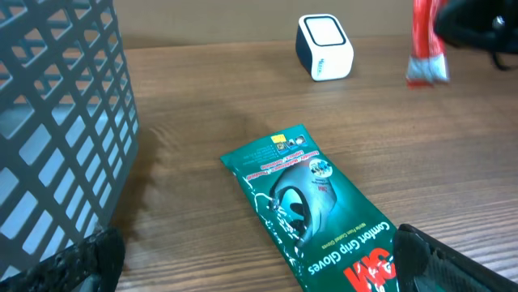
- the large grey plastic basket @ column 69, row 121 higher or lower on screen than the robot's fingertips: Higher
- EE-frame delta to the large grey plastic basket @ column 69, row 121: Left 14.1 cm, up 0.4 cm, forward 11.1 cm
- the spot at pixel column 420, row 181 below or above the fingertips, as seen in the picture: Above
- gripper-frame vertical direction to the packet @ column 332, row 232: Down
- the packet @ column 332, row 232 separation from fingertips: 21.6 cm
